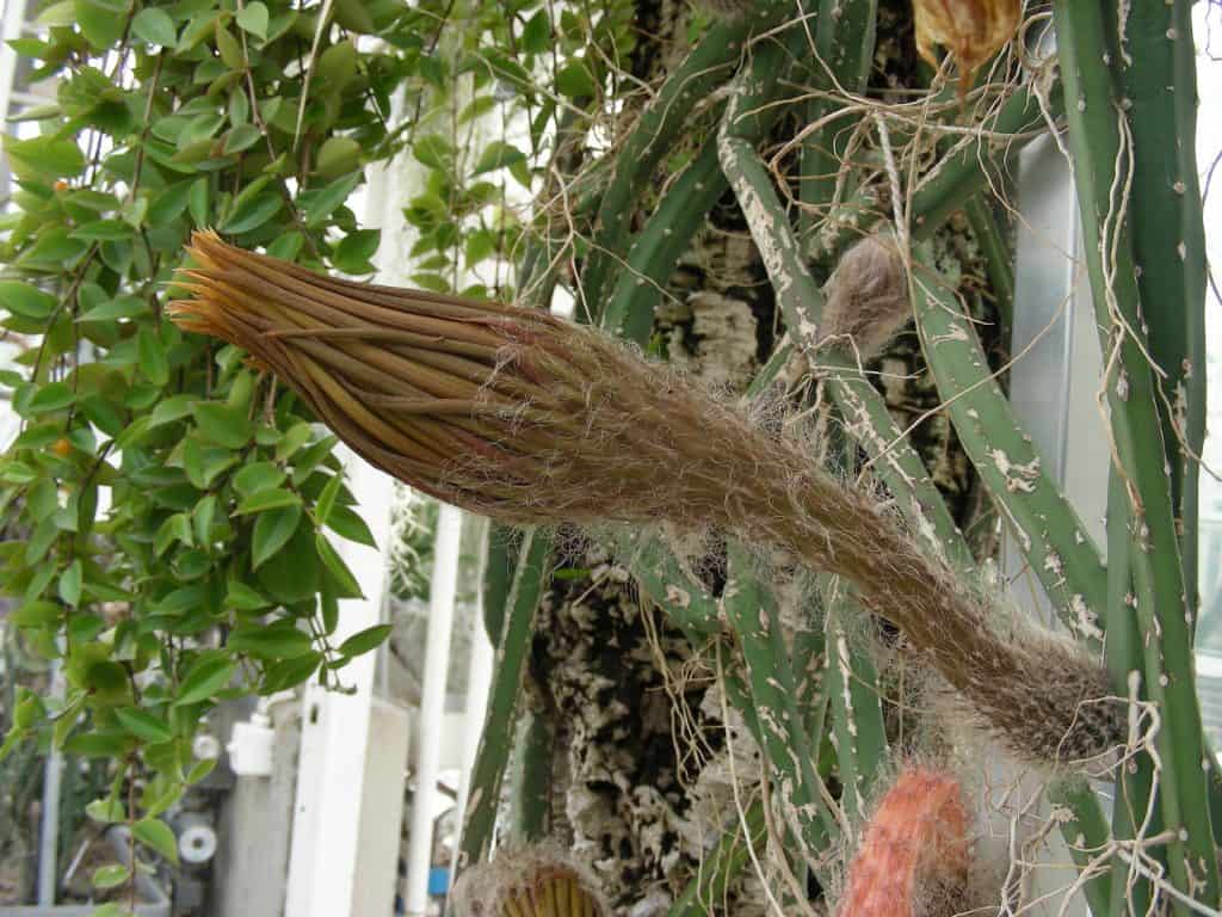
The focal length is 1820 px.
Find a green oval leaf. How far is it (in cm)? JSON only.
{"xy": [270, 641], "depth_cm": 62.4}
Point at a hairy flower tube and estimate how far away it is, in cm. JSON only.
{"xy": [616, 461], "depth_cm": 44.4}
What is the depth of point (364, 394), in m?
0.434
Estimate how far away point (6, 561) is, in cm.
66.8
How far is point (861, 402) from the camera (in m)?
0.541
